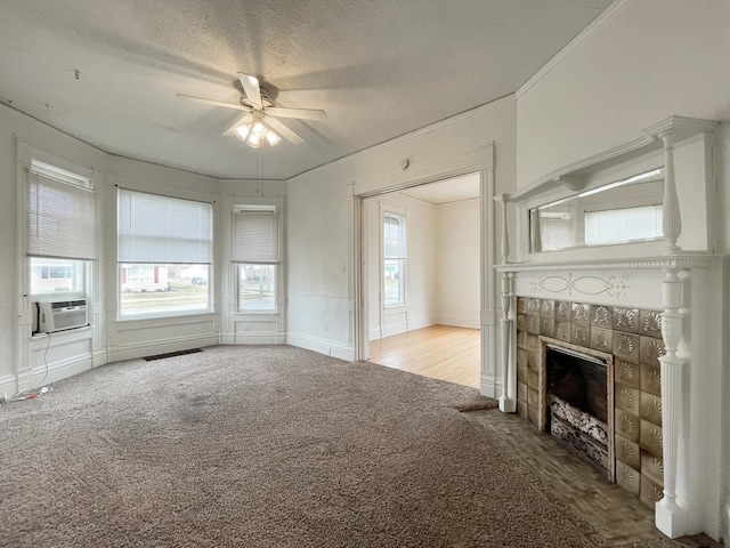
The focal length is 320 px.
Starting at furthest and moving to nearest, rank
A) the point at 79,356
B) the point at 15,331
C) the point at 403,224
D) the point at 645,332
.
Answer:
the point at 403,224
the point at 79,356
the point at 15,331
the point at 645,332

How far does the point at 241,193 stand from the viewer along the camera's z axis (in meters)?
5.62

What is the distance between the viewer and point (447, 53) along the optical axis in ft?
7.86

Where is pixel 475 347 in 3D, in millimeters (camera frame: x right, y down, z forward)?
(1846, 1234, 5348)

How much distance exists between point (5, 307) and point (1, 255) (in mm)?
528

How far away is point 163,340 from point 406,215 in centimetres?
513

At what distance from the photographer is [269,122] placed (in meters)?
3.14

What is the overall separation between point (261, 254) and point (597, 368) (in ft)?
16.2

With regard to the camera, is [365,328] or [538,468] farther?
[365,328]

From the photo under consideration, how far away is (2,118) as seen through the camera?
315 cm

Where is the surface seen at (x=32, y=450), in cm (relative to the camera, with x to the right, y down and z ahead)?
(-236, 125, 227)

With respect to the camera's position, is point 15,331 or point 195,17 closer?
point 195,17

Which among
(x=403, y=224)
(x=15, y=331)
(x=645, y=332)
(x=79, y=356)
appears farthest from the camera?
(x=403, y=224)

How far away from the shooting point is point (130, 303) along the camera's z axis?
4.75 metres

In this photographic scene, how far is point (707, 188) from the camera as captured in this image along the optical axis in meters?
1.50

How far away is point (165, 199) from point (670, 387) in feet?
19.7

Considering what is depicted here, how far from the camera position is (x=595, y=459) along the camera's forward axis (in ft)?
6.77

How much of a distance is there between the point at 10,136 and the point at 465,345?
6.38 m

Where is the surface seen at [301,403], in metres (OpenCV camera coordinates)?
(-0.61, 1.24, 3.06)

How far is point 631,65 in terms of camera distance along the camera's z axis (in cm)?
188

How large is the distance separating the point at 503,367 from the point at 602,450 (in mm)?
952

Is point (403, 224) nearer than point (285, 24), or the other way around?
point (285, 24)

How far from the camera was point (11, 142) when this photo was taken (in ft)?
10.6
